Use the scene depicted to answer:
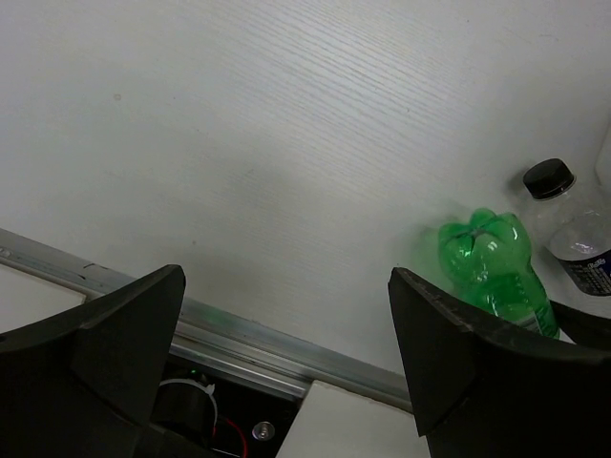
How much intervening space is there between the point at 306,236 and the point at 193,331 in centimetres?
12.8

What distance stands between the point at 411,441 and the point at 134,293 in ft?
1.095

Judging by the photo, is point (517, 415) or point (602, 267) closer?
point (517, 415)

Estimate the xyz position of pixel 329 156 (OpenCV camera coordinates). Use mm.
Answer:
(25, -59, 293)

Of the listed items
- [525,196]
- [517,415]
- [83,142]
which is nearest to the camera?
[517,415]

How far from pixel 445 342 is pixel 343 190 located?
218 millimetres

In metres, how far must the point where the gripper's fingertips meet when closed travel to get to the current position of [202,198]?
0.163

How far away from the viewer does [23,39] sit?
0.256m

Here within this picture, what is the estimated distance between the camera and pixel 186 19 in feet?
0.863

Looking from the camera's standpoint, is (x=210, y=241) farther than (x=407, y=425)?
No

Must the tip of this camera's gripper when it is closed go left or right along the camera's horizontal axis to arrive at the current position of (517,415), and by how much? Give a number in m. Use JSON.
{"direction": "right", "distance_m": 0.042}

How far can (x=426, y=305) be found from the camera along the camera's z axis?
0.344 ft

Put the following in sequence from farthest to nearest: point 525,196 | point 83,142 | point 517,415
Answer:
1. point 525,196
2. point 83,142
3. point 517,415

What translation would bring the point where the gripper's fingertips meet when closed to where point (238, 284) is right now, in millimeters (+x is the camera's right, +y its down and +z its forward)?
(-44, 26, 159)

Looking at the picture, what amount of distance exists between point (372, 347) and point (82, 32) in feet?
1.095

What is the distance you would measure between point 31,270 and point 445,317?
31.9 cm

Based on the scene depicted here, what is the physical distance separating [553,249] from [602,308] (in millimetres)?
64

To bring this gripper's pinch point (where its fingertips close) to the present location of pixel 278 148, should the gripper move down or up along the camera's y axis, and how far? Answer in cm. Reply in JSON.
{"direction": "up", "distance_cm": 8.2}

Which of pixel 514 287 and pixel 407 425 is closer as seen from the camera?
pixel 514 287

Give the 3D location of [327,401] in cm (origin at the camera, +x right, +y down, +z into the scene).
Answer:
(2.6, 15.0, 33.2)

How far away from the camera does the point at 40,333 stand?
8.0 cm

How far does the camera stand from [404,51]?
282 mm

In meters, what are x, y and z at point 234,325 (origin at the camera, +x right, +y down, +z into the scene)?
(-0.055, 0.080, 0.321)

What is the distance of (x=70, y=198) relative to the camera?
28.2 cm

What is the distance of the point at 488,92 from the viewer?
11.61 inches

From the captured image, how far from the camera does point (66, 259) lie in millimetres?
295

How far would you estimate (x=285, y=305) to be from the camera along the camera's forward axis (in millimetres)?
317
